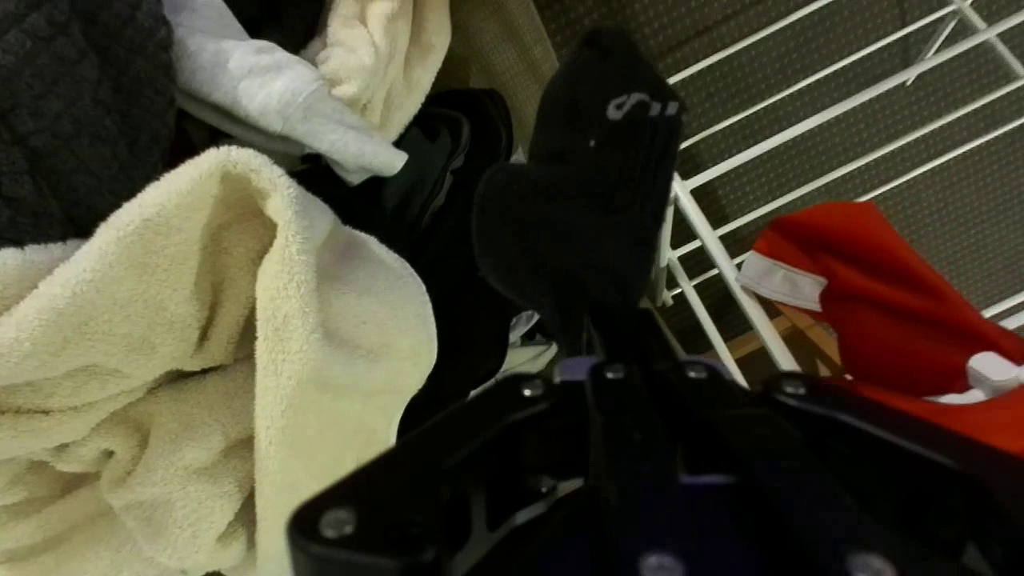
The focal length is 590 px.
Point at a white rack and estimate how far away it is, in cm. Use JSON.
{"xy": [944, 25], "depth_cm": 113.7}
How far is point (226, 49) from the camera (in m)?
0.398
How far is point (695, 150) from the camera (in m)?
1.246
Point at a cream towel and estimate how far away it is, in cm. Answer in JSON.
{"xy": [378, 50], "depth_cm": 50.5}
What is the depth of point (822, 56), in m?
1.202
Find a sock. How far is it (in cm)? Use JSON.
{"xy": [570, 206], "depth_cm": 16.6}
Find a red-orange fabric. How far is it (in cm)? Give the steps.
Position in the image: (912, 330)
Edge pixels: (841, 355), (925, 262)
Size in the image = √((925 - 841)² + (355 - 262)²) = 125 px
Actual size ≈ 7.8 cm
Distance from the camera = focal length · actual size / size in the image = 590 · 7.8 / 125 = 36.8 cm
